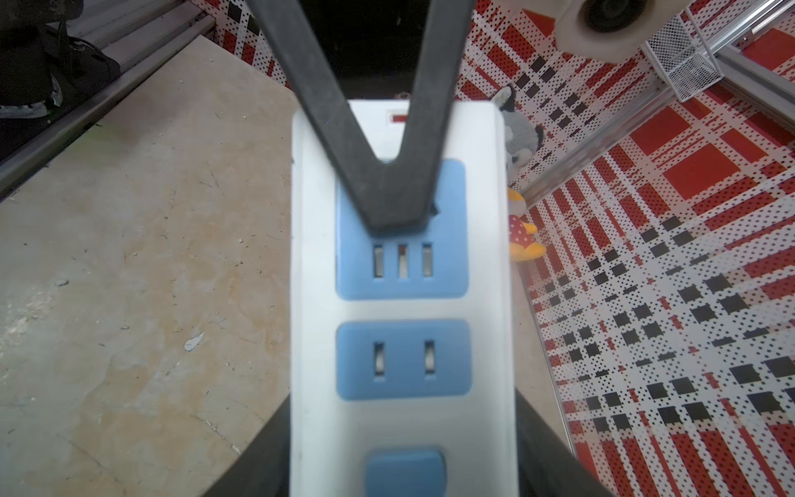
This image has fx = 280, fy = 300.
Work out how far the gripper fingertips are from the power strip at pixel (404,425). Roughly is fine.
Something like 3 centimeters.

